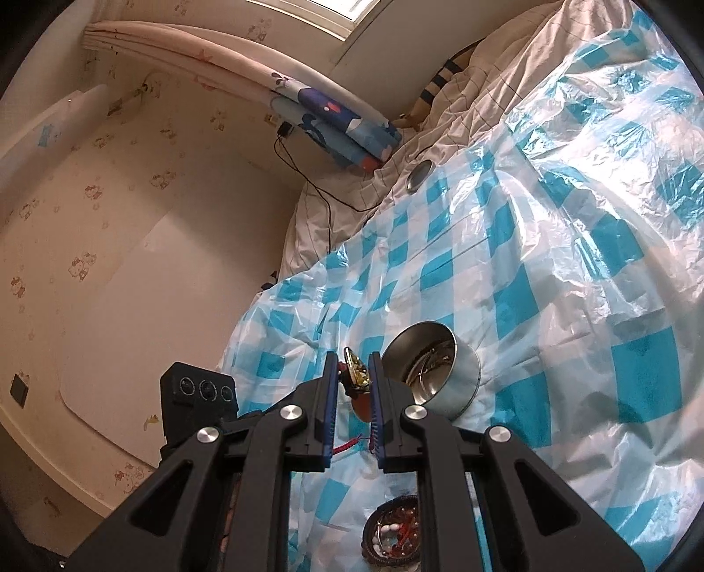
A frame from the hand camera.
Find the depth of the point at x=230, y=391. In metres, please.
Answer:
0.256 metres
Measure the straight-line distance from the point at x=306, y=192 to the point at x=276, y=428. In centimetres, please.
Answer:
95.9 centimetres
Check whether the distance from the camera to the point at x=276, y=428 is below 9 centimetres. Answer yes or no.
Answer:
yes
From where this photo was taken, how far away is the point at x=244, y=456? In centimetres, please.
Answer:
6.2 centimetres
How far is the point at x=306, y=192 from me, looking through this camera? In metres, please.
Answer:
0.922 metres
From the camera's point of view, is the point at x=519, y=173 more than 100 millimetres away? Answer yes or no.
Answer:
yes
